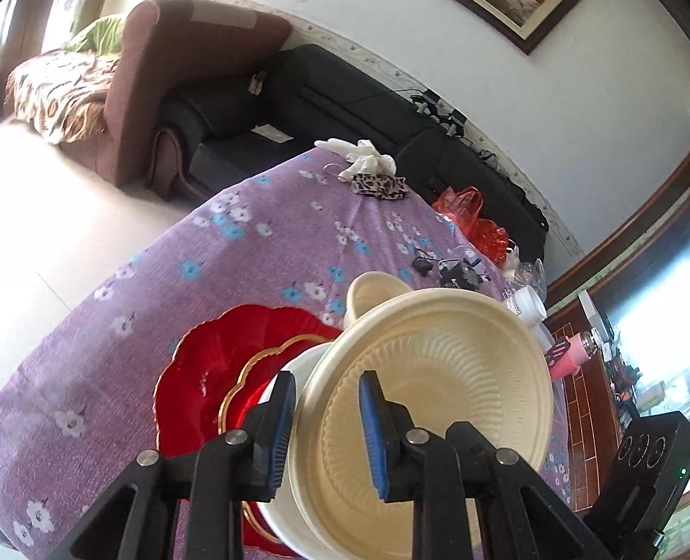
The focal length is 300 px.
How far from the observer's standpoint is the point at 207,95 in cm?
97.8

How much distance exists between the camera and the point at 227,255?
0.957ft

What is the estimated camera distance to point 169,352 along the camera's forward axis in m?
0.205

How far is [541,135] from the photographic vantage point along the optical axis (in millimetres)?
1292

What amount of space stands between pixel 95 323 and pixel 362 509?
0.236 meters

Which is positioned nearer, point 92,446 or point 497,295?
point 92,446

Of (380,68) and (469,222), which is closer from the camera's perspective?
(469,222)

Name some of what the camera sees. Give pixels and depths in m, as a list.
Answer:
- white bowl (292, 517): 0.103 m

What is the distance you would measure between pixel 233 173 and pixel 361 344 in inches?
42.79

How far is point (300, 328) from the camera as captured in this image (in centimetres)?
25.4

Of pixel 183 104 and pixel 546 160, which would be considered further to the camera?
pixel 546 160

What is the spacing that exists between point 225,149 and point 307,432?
1189 millimetres

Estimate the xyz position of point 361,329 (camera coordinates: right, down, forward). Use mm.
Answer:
(7, 21, 125)

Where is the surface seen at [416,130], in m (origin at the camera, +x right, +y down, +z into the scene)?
(0.359, -0.743, 1.315)

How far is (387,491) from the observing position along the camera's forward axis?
0.196ft

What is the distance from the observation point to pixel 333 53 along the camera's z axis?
1.329 m

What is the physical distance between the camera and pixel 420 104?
51.81 inches

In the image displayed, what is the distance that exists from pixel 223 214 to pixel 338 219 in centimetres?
19.3
